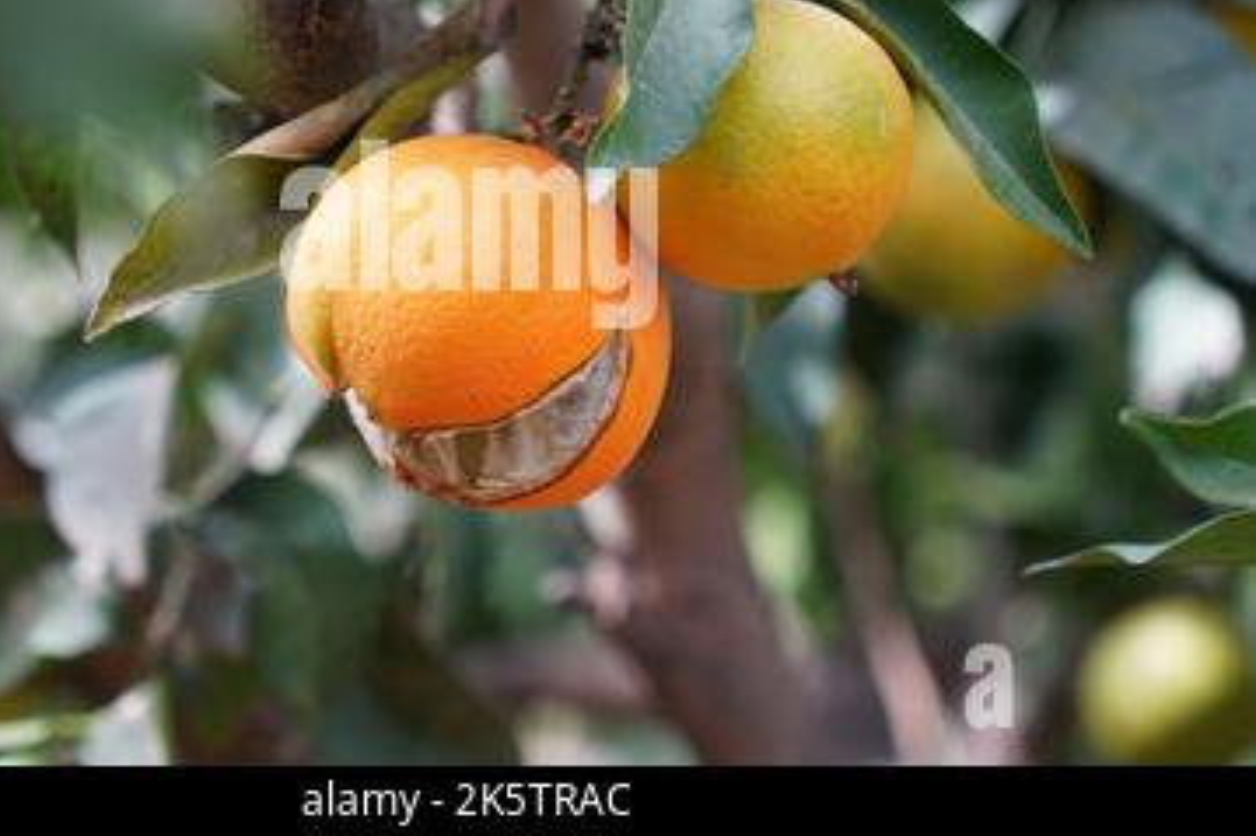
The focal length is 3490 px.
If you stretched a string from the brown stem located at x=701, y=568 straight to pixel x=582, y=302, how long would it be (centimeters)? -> Around 34.9 centimeters, point to point.
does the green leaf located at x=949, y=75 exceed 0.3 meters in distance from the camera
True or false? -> True.
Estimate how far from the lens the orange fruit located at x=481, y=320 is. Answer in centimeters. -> Roughly 65.5 centimeters.
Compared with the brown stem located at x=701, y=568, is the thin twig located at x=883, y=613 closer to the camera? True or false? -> False.
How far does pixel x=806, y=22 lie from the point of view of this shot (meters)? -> Around 0.677 meters.
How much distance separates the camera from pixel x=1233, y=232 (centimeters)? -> Roughly 92.7 centimeters from the viewpoint.
